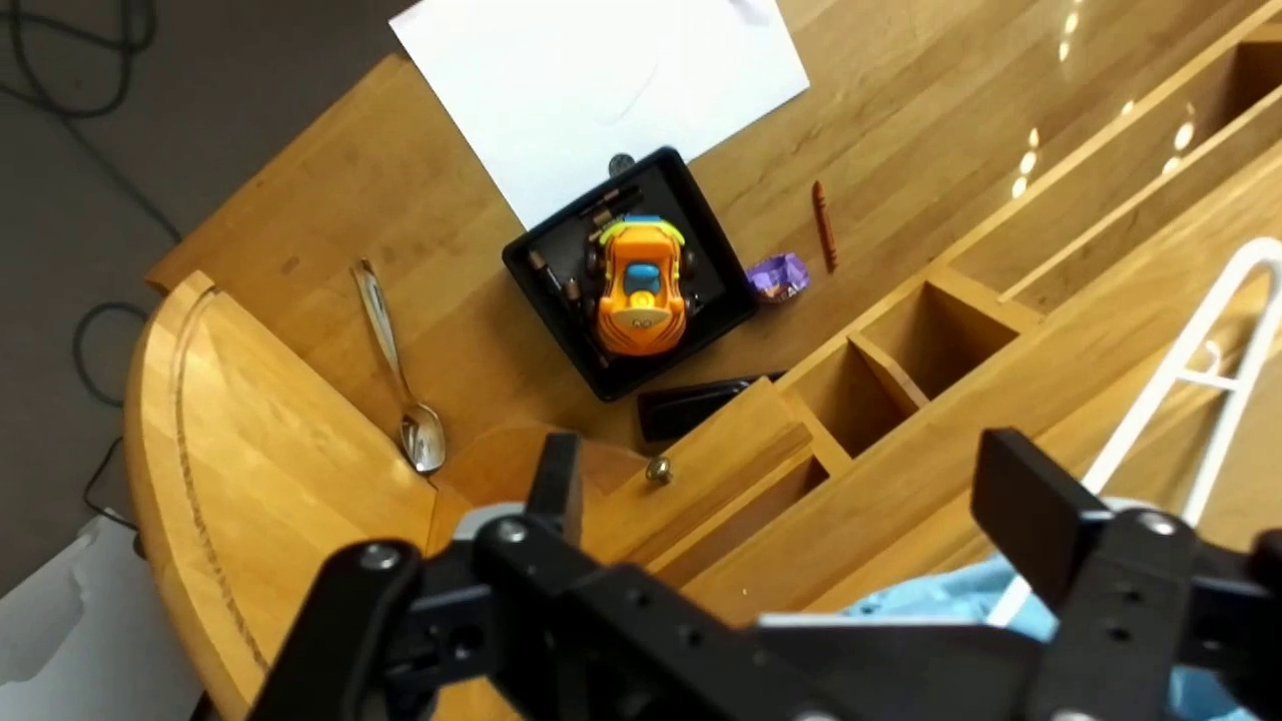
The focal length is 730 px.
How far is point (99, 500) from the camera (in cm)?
145.4
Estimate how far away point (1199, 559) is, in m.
0.11
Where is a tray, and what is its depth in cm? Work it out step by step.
Pixel: (716, 254)
Edge pixels: (549, 331), (718, 222)
Apparent span = sqrt((718 - 549)^2 + (331 - 222)^2) = 201 px
Physical span ≈ 17.7 cm
Distance = focal length * physical span / apparent span = 730 * 17.7 / 201 = 64.3 cm
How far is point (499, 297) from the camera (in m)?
0.67
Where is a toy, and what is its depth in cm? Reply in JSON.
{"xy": [641, 301], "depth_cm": 62.3}
